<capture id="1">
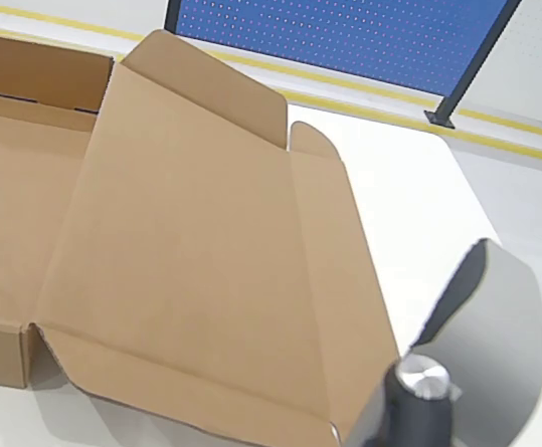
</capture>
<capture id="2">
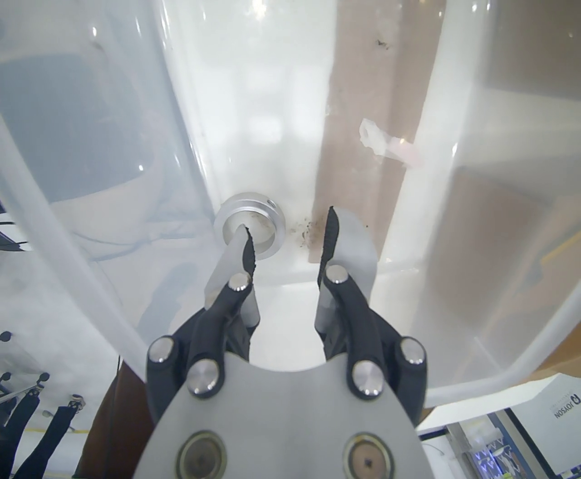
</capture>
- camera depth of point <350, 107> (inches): 4.9
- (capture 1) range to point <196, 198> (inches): 15.2
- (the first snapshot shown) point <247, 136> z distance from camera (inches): 19.9
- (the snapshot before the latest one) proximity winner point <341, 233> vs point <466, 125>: point <341, 233>
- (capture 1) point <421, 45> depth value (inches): 99.9
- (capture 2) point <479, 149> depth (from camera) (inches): 5.0
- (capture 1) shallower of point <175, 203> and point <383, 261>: point <175, 203>
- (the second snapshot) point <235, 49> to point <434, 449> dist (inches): 195.8
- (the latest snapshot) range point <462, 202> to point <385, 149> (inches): 2.6
